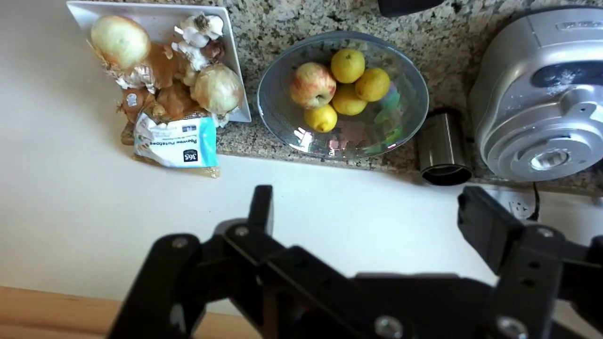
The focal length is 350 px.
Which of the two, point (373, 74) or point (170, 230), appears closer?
point (373, 74)

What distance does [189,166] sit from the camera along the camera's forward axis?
0.712 metres

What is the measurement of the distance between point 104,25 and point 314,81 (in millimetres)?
344

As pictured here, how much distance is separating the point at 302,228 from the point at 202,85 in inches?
13.11

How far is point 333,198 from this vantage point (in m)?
0.729

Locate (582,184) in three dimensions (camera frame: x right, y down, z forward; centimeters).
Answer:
(56.9, 2.9, 70.5)

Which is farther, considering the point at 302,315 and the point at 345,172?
the point at 345,172

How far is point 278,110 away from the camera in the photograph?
65.7 centimetres

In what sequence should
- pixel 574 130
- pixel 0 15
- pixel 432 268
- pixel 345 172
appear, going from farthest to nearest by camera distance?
pixel 0 15 → pixel 345 172 → pixel 432 268 → pixel 574 130

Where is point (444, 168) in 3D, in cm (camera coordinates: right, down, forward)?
(28.4, -0.3, 69.7)

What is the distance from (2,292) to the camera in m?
0.306

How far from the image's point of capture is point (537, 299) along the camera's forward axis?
7.8cm

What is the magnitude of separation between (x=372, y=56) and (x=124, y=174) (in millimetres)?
566

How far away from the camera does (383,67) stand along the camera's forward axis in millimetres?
599

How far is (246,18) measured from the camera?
58.1cm

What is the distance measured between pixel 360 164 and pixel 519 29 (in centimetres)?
37.1

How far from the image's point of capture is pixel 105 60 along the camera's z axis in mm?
577
